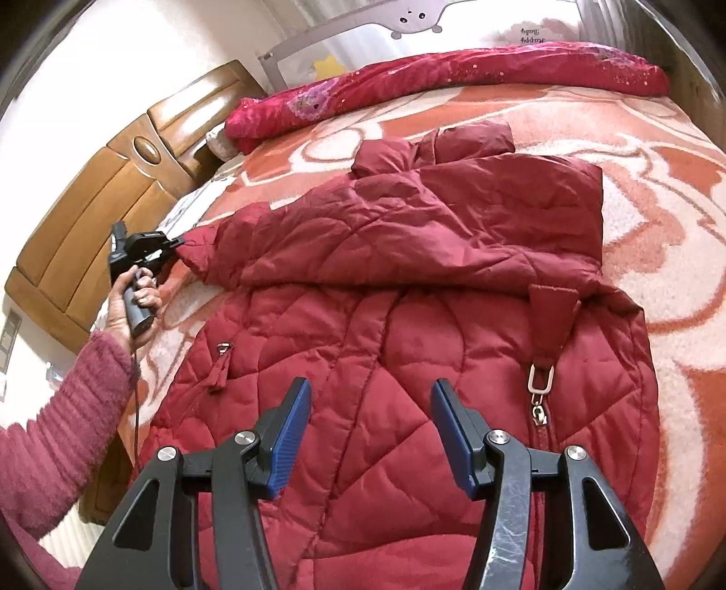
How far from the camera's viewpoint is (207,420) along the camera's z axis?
23.2cm

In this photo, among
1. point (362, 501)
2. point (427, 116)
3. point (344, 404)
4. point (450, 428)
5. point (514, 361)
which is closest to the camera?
point (450, 428)

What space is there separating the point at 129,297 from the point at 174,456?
382mm

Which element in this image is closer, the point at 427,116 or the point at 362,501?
the point at 362,501

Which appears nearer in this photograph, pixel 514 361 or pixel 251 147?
pixel 514 361

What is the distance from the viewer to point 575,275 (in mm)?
167

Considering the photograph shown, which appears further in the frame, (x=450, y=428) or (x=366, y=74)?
(x=366, y=74)

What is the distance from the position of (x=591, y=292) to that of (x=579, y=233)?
0.060m

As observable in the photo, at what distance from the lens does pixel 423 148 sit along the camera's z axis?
0.359 metres

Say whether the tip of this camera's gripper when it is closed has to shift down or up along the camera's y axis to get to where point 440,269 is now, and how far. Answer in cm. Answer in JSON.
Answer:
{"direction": "up", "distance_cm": 6.9}

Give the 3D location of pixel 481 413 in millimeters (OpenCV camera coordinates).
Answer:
(70, 64, 155)

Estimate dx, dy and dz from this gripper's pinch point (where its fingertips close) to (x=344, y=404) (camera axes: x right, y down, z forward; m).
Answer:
(-0.018, 0.031, 0.063)

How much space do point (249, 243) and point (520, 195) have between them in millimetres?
350

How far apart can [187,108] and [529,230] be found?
1.608 m

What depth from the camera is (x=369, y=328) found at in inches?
8.81

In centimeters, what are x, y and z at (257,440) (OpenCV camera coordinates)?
(-3.3, 3.8, 7.2)

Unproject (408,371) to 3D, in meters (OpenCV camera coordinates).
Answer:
(0.028, 0.042, 0.191)

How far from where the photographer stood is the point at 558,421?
13.3 cm

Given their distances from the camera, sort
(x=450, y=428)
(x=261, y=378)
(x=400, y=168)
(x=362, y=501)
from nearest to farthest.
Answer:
(x=450, y=428), (x=362, y=501), (x=261, y=378), (x=400, y=168)

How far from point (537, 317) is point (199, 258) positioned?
526mm

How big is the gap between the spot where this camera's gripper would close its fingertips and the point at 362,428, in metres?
0.063

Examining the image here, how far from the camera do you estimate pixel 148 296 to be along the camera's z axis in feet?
1.032

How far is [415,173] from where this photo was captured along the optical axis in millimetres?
290

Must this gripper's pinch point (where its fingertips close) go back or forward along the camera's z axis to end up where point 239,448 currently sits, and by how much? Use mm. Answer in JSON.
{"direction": "back", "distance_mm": 62}

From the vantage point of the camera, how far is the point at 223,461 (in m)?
0.061

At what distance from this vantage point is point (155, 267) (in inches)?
15.86

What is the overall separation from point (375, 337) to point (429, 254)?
0.080 metres
